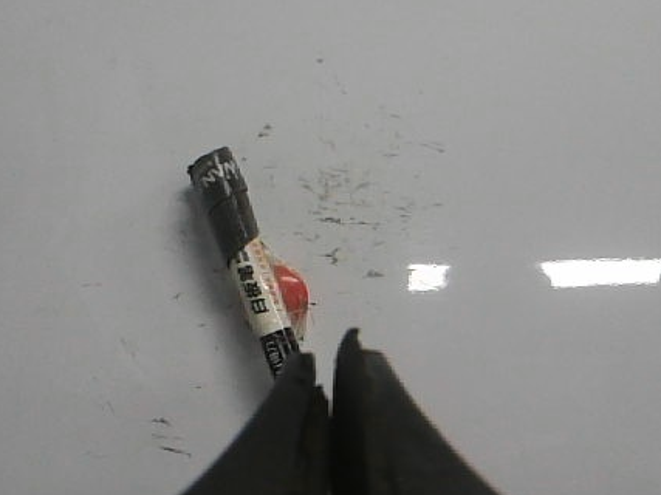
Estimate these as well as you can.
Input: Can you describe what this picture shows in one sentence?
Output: A black-and-white marker pen lies against a small red object on a glossy, smudged whitish surface, with dark gripper fingers at the bottom edge.
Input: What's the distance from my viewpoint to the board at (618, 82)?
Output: Around 0.341 metres.
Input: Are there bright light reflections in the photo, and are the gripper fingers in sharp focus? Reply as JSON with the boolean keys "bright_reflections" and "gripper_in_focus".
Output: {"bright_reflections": true, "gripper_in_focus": false}
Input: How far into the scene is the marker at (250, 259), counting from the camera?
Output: Around 0.311 metres.
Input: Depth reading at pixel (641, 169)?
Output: Around 0.337 metres.
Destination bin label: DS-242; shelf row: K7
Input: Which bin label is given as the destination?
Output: The destination bin label is DS-242.
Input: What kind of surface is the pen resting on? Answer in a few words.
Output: A glossy, whitish surface with dark smudges
